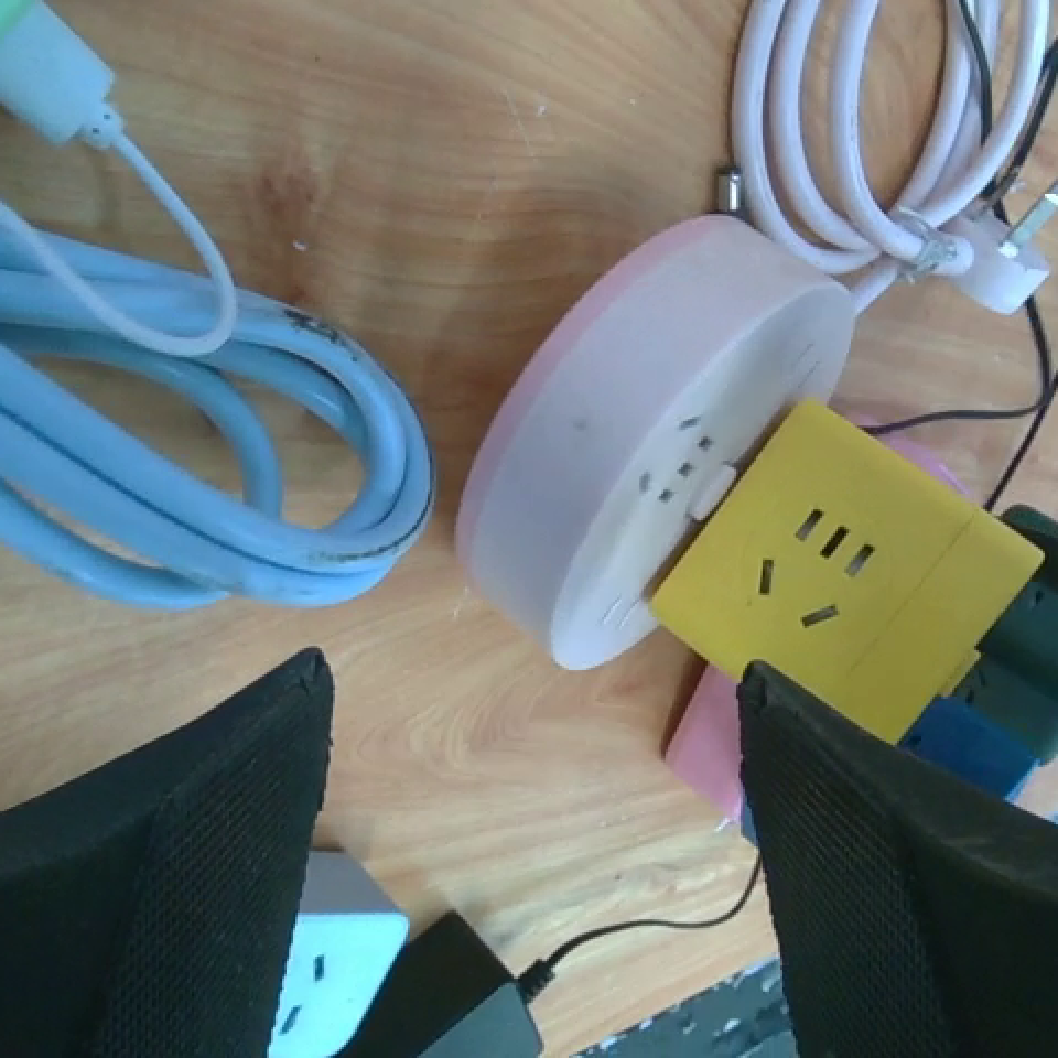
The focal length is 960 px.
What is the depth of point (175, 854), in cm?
8.1
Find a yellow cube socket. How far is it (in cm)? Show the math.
Location: (849, 574)
Opposite edges: (725, 498), (963, 669)
Apparent span = sqrt((963 - 725)^2 + (669 - 498)^2) = 293 px
Real span: about 5.8 cm
Distance from the camera = focal length * real span / apparent span = 960 * 5.8 / 293 = 19.0 cm
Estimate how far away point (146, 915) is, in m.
0.075
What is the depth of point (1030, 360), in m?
0.378
